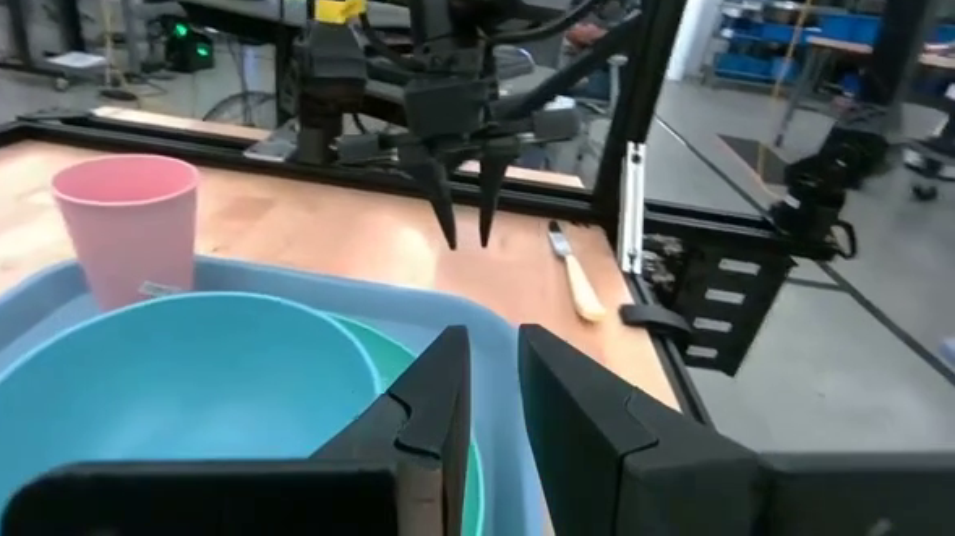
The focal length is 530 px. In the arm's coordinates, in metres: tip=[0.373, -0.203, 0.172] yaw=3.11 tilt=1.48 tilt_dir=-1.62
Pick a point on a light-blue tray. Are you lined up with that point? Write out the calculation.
Light-blue tray: at (49, 303)
Going straight down, the gripper lands: below the image
Offset right in the image ~ -0.260 m
Offset up in the image ~ 0.224 m
Image right, in the arm's axes = (cos(yaw), sin(yaw)) = (cos(3.11), sin(3.11)) = (-1.000, 0.032)
Image up, in the arm's axes = (-sin(yaw), cos(yaw)) = (-0.032, -1.000)
Move = offset right * image right + offset up * image up = -0.260 * (-1.000, 0.032) + 0.224 * (-0.032, -1.000) = (0.253, -0.232) m
Target = tip + move = (0.373, -0.203) + (0.253, -0.232) = (0.626, -0.435) m
Distance to move = sqrt(0.253**2 + (-0.232)**2) = 0.343 m
Lined up (within 0.02 m)? 0.343 >= 0.02, so no
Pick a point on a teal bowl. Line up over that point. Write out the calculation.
Teal bowl: at (200, 374)
Going straight down, the gripper lands: below the image
Offset right in the image ~ -0.111 m
Offset up in the image ~ 0.119 m
Image right, in the arm's axes = (cos(yaw), sin(yaw)) = (cos(3.11), sin(3.11)) = (-1.000, 0.032)
Image up, in the arm's axes = (-sin(yaw), cos(yaw)) = (-0.032, -1.000)
Move = offset right * image right + offset up * image up = -0.111 * (-1.000, 0.032) + 0.119 * (-0.032, -1.000) = (0.107, -0.123) m
Target = tip + move = (0.373, -0.203) + (0.107, -0.123) = (0.480, -0.326) m
Distance to move = sqrt(0.107**2 + (-0.123)**2) = 0.163 m
Lined up before the move (within 0.02 m)? 0.163 >= 0.02, so no
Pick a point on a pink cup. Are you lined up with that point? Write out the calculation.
Pink cup: at (106, 188)
Going straight down, the gripper lands: below the image
Offset right in the image ~ -0.226 m
Offset up in the image ~ 0.248 m
Image right, in the arm's axes = (cos(yaw), sin(yaw)) = (cos(3.11), sin(3.11)) = (-1.000, 0.032)
Image up, in the arm's axes = (-sin(yaw), cos(yaw)) = (-0.032, -1.000)
Move = offset right * image right + offset up * image up = -0.226 * (-1.000, 0.032) + 0.248 * (-0.032, -1.000) = (0.218, -0.255) m
Target = tip + move = (0.373, -0.203) + (0.218, -0.255) = (0.591, -0.458) m
Distance to move = sqrt(0.218**2 + (-0.255)**2) = 0.335 m
Lined up (within 0.02 m)? 0.335 >= 0.02, so no
